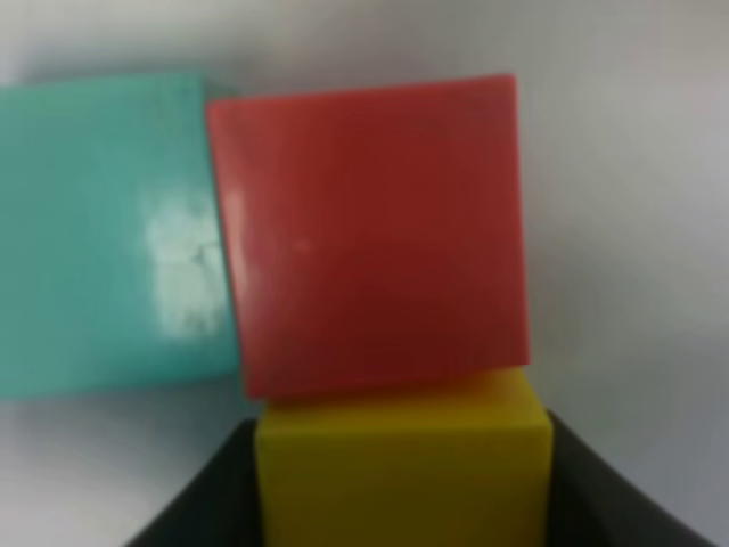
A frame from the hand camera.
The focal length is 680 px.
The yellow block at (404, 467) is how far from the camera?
about 0.096m

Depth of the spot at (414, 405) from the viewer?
about 0.100m

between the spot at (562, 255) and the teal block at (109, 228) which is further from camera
the spot at (562, 255)

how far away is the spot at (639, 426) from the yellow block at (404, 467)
about 0.065m

